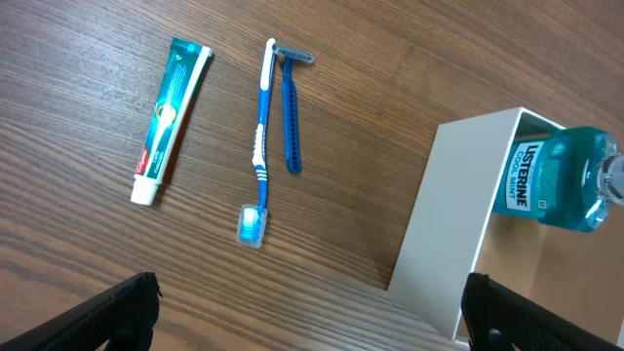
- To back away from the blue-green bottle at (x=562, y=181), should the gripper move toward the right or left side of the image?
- left
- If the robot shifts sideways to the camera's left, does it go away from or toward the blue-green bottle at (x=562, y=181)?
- away from
